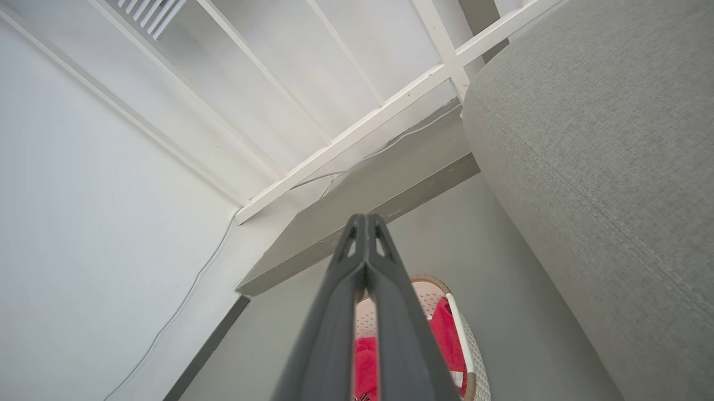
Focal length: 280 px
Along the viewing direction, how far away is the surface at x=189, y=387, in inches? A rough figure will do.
Roughly 37 inches from the viewpoint.
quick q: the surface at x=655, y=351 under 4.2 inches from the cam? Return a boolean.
false
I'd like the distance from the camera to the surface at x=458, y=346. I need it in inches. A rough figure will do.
Around 16 inches.
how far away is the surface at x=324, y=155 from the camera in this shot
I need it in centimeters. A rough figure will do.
84 centimeters.
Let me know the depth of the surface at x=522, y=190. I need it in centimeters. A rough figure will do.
About 28 centimeters.
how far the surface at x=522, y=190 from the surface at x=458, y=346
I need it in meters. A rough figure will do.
0.27 meters
